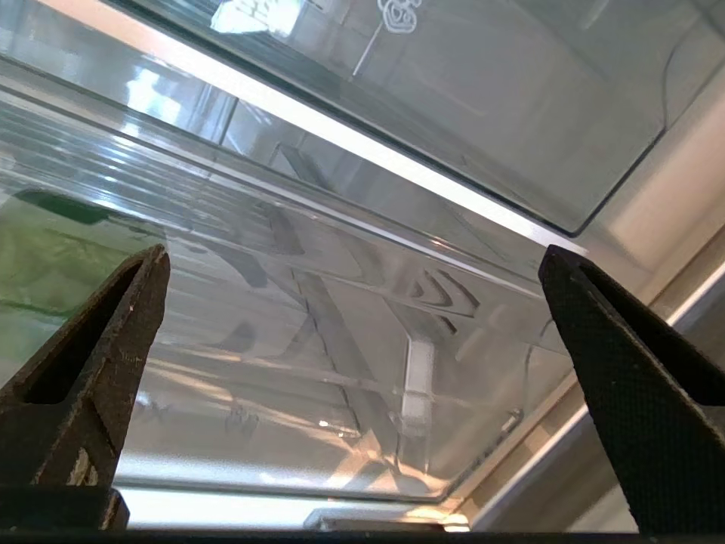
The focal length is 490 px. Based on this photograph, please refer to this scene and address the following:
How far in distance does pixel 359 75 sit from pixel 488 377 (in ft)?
0.646

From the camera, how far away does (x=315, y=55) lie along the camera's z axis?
0.187m

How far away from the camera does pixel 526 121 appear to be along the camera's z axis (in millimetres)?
233

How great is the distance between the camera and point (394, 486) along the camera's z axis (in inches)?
12.92

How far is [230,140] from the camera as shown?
0.202 m

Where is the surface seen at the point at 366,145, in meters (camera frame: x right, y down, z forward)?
(0.002, -0.055, 0.216)

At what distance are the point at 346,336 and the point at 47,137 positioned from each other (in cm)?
18.2

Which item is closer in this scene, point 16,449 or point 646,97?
point 16,449

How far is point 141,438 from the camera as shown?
240 millimetres

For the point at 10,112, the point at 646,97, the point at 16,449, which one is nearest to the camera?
the point at 16,449

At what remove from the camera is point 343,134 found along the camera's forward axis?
21.1 cm

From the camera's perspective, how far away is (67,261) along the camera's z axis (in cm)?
20.5

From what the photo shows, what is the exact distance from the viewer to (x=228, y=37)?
0.578 ft

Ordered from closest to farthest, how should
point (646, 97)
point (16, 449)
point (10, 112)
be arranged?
1. point (16, 449)
2. point (10, 112)
3. point (646, 97)

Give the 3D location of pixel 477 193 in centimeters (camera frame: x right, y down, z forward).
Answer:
(5.7, -3.9, 24.9)

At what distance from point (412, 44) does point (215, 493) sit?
0.244 metres

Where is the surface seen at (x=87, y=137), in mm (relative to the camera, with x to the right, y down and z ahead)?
(-108, -53, 183)

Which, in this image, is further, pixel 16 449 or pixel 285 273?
pixel 285 273

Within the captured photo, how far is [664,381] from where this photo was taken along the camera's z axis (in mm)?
85

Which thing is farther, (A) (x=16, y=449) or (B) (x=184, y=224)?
(B) (x=184, y=224)

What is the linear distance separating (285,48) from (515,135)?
11.5cm

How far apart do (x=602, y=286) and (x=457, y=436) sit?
23.7 centimetres

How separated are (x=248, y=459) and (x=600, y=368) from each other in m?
0.225
